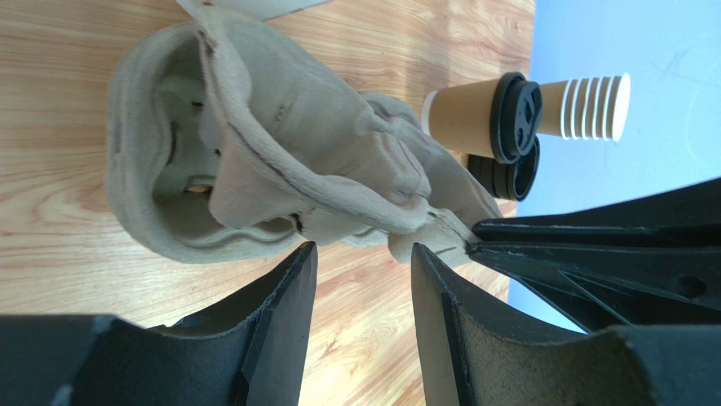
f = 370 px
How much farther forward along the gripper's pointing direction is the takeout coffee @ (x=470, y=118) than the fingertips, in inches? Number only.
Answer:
8.3
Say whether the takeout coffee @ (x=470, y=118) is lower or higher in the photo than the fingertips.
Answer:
higher
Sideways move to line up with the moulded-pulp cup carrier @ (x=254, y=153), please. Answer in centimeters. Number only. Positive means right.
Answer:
-3.0
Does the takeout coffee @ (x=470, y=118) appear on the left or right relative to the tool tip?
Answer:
right
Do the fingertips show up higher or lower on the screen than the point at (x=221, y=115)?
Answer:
lower
